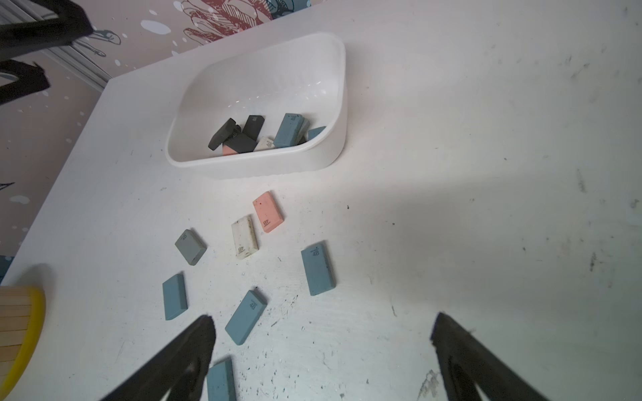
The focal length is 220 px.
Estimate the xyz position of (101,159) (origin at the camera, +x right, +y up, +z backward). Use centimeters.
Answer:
(-46.9, 7.6, -47.6)

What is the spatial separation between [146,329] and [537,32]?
575 millimetres

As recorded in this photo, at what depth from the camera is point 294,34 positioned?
16.11 inches

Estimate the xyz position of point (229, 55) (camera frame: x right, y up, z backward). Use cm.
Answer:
(-18.9, 27.0, -45.7)

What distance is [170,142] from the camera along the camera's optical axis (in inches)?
11.87

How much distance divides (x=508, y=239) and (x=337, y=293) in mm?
161

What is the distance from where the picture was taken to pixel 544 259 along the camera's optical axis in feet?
0.603

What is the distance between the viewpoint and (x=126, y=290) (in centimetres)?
32.1

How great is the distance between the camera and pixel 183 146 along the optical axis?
318mm

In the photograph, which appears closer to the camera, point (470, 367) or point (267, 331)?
point (470, 367)

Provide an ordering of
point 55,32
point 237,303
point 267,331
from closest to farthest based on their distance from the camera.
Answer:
point 55,32 → point 267,331 → point 237,303

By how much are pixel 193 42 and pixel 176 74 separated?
0.338ft

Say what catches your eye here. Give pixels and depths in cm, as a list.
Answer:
- loose erasers (318, 269): 23.2 cm

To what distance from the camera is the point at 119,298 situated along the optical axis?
0.319 meters

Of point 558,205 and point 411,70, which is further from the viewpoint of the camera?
point 411,70

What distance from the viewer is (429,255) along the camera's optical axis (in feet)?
0.695

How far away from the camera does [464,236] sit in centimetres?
20.8

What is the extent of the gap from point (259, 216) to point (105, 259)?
0.287 m
